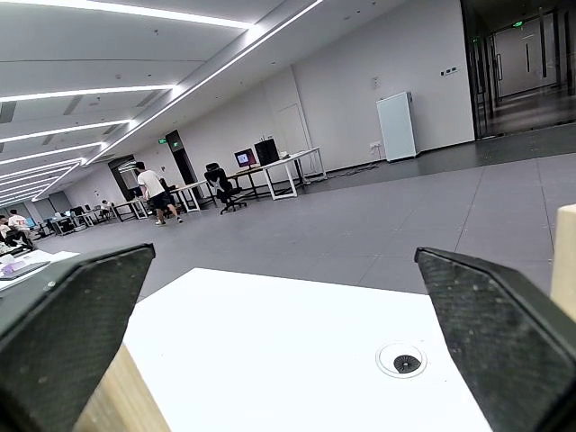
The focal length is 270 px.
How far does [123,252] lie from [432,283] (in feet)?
0.312

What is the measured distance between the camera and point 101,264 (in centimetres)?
7.1

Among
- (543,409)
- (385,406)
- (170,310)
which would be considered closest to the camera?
(543,409)

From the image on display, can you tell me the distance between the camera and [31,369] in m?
0.050

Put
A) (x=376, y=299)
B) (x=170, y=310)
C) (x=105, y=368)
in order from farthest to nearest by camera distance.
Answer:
(x=170, y=310)
(x=376, y=299)
(x=105, y=368)

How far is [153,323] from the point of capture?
0.597 metres

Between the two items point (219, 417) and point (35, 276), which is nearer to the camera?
point (35, 276)

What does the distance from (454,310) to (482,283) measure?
0.015 meters

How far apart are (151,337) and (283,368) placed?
316 millimetres

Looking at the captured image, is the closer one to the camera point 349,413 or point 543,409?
point 543,409

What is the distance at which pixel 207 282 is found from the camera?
2.358 feet

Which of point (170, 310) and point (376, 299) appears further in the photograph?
point (170, 310)

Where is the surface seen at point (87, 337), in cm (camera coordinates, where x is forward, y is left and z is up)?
(6.5, 4.7, -2.5)

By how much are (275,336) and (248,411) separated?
125mm

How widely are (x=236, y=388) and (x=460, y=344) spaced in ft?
1.161

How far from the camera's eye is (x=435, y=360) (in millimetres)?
312

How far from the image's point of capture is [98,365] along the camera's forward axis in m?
0.068

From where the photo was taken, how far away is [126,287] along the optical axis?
80 millimetres

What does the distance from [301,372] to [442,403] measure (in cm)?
15.9

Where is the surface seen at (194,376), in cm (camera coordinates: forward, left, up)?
(40.4, 13.5, -21.3)

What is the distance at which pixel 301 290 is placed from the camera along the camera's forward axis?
0.541 m

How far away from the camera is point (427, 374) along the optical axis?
29.9cm

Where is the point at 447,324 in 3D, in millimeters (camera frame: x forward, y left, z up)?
(81, -48, -27)
